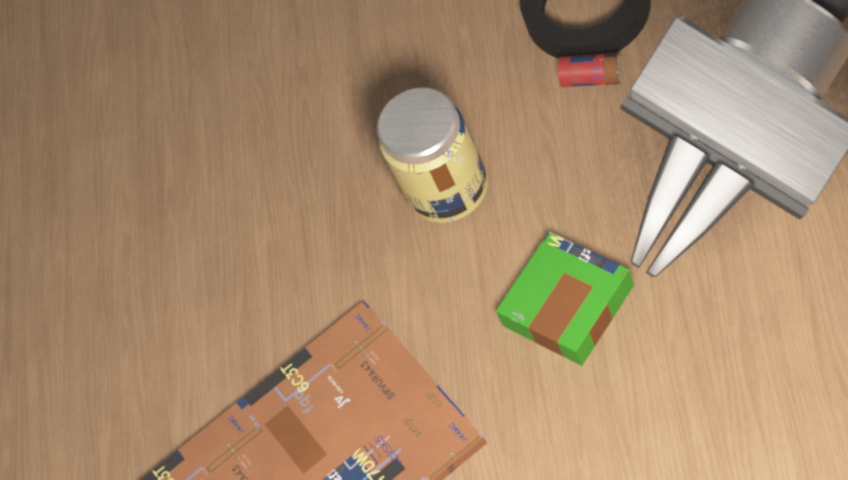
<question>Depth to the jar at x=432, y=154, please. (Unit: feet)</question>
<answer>The jar at x=432, y=154 sits about 4.6 feet away.</answer>
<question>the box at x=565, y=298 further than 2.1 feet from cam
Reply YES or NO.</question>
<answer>YES</answer>
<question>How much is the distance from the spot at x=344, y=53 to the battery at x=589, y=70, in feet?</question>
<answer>I get 0.8 feet.</answer>
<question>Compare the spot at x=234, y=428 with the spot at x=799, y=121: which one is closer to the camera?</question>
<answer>The spot at x=799, y=121, by the look of it.</answer>
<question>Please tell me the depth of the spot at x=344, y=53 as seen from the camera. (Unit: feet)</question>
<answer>Maybe 5.3 feet.</answer>
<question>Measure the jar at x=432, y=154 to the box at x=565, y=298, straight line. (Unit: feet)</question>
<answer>About 0.5 feet.</answer>
